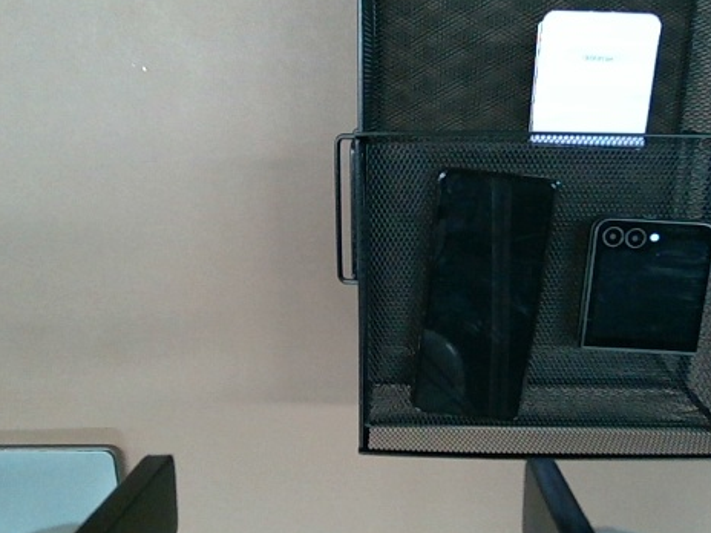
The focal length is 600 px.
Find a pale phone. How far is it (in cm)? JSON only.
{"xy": [593, 75], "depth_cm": 37.8}
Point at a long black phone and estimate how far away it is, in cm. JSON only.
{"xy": [483, 290], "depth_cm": 36.2}
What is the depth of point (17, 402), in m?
0.542
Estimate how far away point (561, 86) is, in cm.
38.1
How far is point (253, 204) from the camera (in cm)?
49.1
